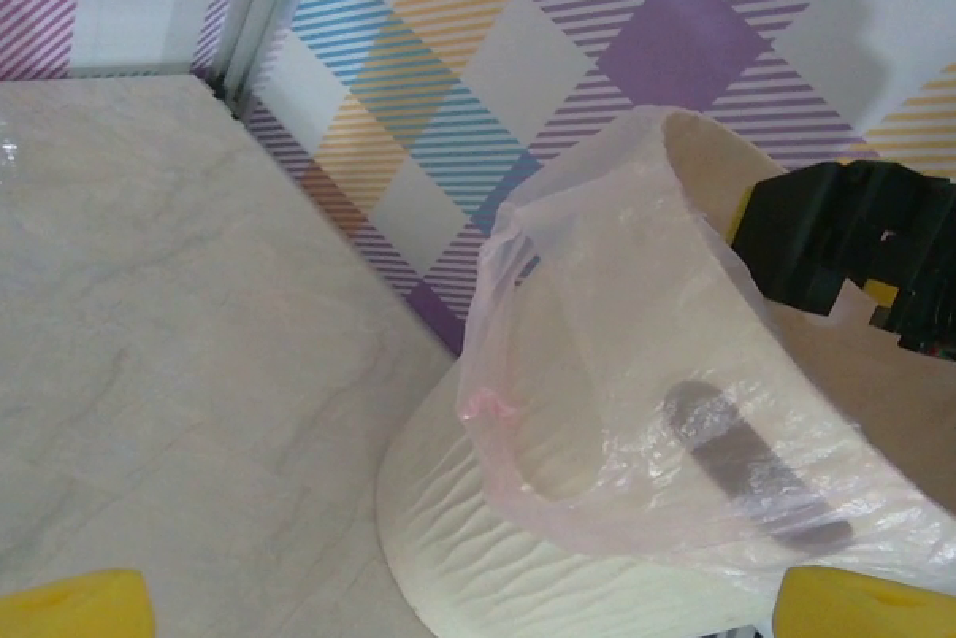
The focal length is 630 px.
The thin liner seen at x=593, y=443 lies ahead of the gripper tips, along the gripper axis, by 14.8 centimetres.
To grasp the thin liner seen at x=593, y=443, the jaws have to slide right.
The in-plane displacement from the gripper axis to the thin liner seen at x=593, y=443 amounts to 5.6 centimetres to the right and 6.9 centimetres down.
